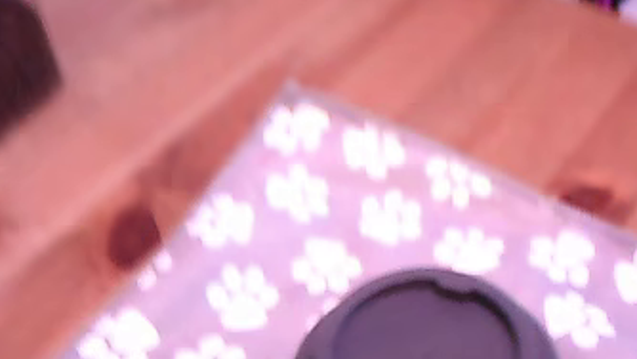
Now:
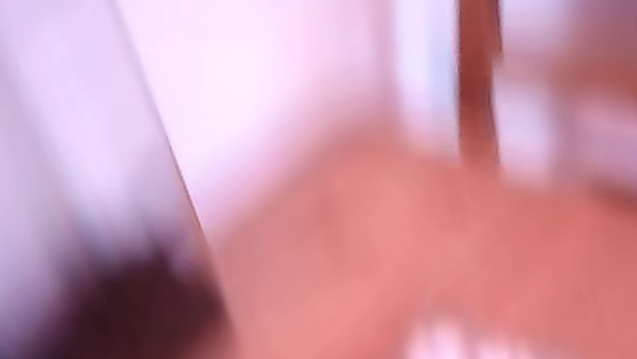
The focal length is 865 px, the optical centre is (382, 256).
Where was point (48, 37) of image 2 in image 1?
out of view
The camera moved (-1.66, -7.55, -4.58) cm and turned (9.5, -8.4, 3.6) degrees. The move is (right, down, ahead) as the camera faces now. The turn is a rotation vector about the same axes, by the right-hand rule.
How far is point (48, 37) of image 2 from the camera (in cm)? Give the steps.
Same point in image 1: out of view, so can't triangulate
Depth ≈ 50.9 cm
